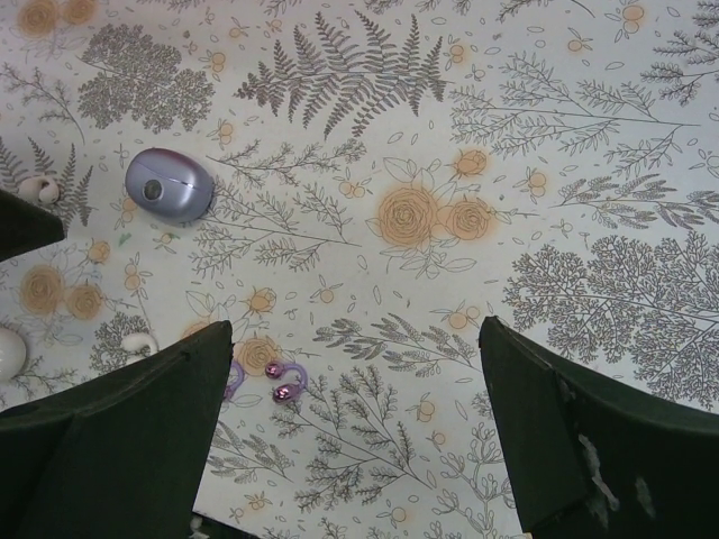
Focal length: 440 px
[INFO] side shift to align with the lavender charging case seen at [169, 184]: Left 5 inches.
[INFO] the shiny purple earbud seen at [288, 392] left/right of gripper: Left.
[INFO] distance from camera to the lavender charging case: 12 inches.
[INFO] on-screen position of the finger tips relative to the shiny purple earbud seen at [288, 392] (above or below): Above.
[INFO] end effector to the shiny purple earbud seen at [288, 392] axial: 2 inches.
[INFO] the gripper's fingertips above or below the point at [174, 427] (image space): Above.
